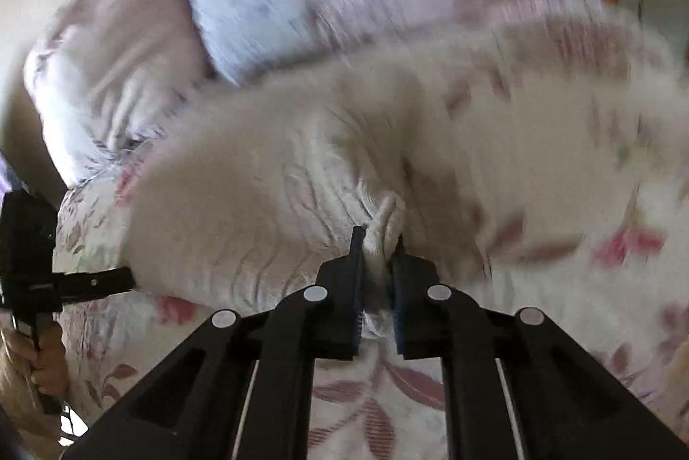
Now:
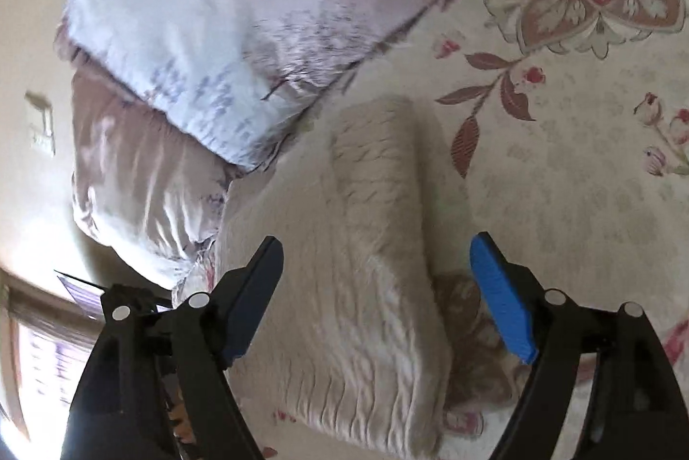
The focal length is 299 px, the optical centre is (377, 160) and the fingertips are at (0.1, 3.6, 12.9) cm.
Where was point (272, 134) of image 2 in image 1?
[272, 58]
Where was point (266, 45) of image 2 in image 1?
out of view
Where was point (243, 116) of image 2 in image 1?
[262, 28]
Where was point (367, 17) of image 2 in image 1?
[410, 6]
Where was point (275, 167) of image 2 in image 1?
[262, 87]
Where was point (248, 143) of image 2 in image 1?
[246, 55]
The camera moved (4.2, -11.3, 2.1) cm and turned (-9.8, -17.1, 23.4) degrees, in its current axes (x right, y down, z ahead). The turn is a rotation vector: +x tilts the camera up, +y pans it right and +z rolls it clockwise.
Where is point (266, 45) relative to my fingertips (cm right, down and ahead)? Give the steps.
In image 1: out of view, so can't triangulate
Depth by eye ≈ 23.8 cm
Right of the camera ≈ -9.8 cm
Down from the camera ≈ -10.2 cm
From the fingertips = (right, down, depth) − fingertips = (-9.8, -10.2, 23.8) − (0.1, 3.6, 12.9) = (-9.9, -13.8, 10.9) cm
Would the fingertips close on that exact spot? no
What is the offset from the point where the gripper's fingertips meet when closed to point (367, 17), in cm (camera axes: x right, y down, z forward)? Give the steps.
In image 1: (410, 6)
Lens distortion: too large to triangulate
Depth by eye ≈ 22.8 cm
Right of the camera ≈ -0.8 cm
Down from the camera ≈ -11.9 cm
From the fingertips = (right, down, depth) − fingertips = (-0.8, -11.9, 22.8) − (0.1, 3.6, 12.9) = (-0.9, -15.5, 9.9) cm
Would the fingertips close on that exact spot? no
